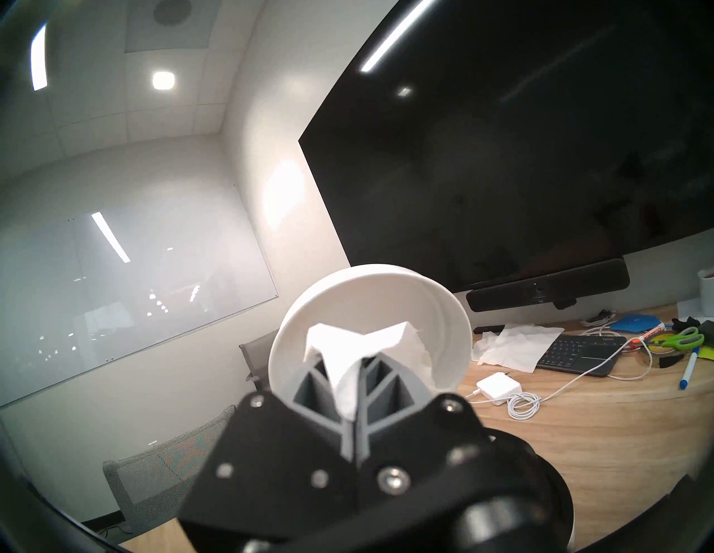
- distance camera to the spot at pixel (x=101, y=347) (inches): 67.6
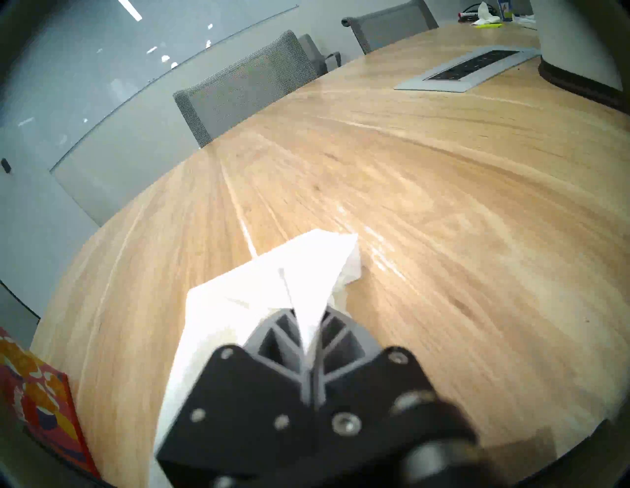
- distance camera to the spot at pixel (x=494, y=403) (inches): 2.5
